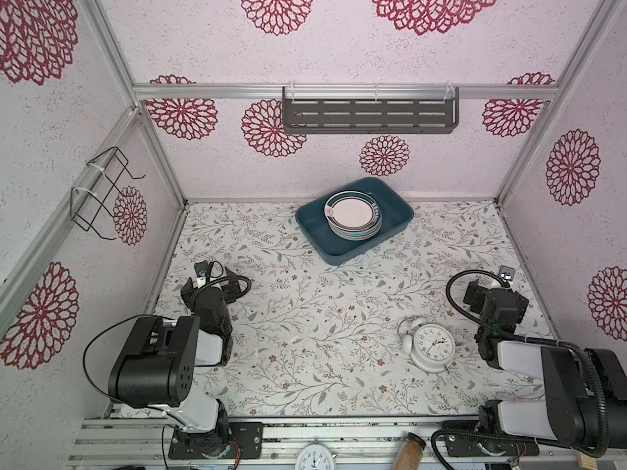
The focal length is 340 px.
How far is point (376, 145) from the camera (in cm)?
112.9
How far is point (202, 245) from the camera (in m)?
1.122
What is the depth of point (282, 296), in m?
0.994
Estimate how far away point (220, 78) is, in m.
0.942
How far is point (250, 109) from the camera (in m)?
1.018
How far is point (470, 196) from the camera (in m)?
1.293
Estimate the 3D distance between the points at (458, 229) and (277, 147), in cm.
67.5
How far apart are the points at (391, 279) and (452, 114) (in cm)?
50.8
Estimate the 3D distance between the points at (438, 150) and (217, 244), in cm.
80.6
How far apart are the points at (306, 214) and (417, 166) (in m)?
0.429
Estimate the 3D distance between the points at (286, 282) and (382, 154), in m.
0.536
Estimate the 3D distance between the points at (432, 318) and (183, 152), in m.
0.941
